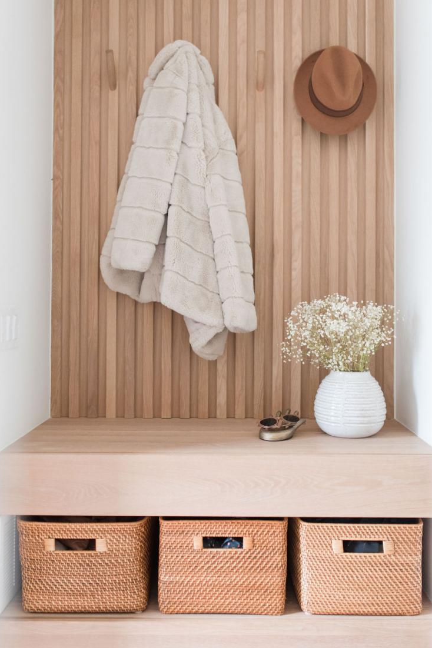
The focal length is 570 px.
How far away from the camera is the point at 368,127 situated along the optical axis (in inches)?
79.3

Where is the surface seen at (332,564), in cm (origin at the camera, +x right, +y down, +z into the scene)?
(31, 65, 154)

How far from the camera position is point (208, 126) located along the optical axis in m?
1.90

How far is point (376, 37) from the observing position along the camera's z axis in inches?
79.2

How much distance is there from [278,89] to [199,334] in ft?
3.02

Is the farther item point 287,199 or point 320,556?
point 287,199

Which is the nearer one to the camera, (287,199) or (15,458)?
(15,458)

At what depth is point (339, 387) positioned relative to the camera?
1.70 meters

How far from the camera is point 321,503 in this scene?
1501 millimetres

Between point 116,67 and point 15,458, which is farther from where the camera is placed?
point 116,67

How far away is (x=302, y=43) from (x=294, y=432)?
1358 millimetres

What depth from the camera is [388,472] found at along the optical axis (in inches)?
59.0

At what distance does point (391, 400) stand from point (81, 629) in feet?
3.98

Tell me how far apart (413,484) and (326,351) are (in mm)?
480

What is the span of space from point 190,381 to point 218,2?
1357mm

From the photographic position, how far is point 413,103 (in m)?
1.78

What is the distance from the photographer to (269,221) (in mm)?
2028

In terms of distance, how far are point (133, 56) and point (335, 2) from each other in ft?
2.43

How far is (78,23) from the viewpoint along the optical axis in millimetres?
2027

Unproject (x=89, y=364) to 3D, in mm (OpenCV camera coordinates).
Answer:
(-452, 144, 2035)

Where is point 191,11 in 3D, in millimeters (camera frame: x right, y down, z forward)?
(-87, -1112, 2018)
